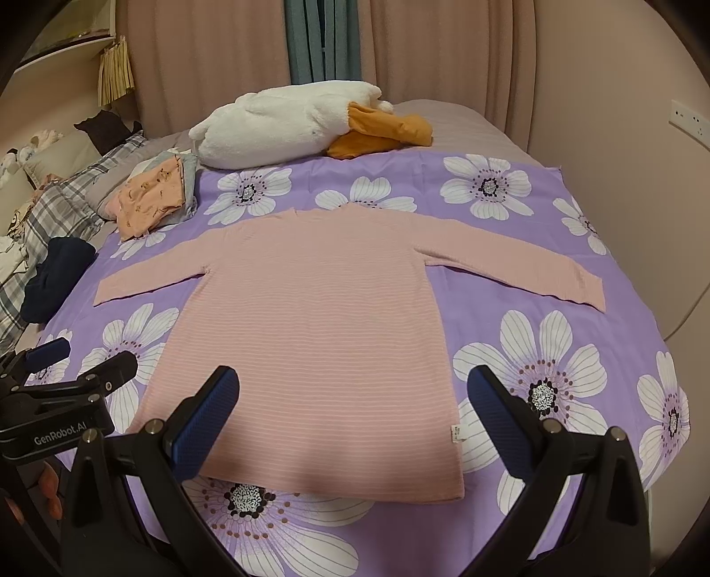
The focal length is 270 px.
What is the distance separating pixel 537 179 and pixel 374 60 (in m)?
0.955

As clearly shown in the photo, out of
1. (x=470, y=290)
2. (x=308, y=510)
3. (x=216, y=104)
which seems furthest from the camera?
(x=216, y=104)

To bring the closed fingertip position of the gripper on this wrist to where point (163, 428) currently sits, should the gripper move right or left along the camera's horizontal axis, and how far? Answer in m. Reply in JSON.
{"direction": "left", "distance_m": 0.063}

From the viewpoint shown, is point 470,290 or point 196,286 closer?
point 470,290

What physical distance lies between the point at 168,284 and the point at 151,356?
0.521ft

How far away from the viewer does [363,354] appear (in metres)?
0.307

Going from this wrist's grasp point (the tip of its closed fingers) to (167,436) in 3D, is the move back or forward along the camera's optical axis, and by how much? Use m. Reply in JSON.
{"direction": "back", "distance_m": 0.068}

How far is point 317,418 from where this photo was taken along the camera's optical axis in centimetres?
25.6

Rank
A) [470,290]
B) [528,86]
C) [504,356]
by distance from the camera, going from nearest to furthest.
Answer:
1. [504,356]
2. [470,290]
3. [528,86]

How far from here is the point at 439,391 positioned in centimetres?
26.7

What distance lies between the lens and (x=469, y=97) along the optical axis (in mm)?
1031

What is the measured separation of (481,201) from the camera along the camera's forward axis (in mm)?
545

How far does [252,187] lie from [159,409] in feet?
1.812

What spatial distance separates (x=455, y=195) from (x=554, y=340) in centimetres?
38.7

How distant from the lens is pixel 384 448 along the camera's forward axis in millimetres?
230

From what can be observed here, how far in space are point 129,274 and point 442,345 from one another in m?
0.639

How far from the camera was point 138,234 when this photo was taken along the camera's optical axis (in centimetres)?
56.4

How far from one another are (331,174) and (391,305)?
38.8cm

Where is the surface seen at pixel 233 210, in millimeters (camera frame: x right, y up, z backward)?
(-299, 196, -596)

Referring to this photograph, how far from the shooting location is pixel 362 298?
14.45 inches

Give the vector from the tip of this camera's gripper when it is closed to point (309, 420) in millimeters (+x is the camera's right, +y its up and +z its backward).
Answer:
(-49, -95, -126)

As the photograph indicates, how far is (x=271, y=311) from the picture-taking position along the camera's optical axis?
1.183 ft

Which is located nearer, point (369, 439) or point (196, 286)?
point (369, 439)

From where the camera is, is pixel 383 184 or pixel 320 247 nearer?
pixel 320 247

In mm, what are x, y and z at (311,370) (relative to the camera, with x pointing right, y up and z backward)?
(-51, -89, -297)

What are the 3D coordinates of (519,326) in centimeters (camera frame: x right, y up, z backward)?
(21.6, -4.7, -31.5)

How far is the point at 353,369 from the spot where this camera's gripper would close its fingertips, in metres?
0.173
